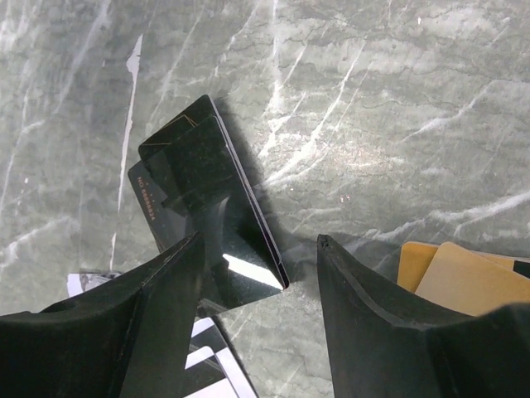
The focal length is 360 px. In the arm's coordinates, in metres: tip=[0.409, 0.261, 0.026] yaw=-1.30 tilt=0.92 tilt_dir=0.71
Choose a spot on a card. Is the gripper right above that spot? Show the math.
Card: at (467, 283)
Where the gripper would land: (273, 237)
Error right in the picture ≈ 0.076 m
Error up in the picture ≈ -0.009 m
Picture right, in the arm's axes = (cos(yaw), sin(yaw)) = (cos(-1.30), sin(-1.30)) = (0.267, -0.964)
Picture up, in the arm's axes = (-sin(yaw), cos(yaw)) = (0.964, 0.267)
Move = error right × picture right + error up × picture up = 0.076 × (0.267, -0.964) + (-0.009) × (0.964, 0.267) = (0.012, -0.076) m
New position = tip + move = (0.409, 0.261) + (0.012, -0.076) = (0.421, 0.185) m
Length of the move = √(0.012² + (-0.076)²) = 0.077 m
Lined up (within 0.02 m)? 0.077 ≥ 0.02, so no
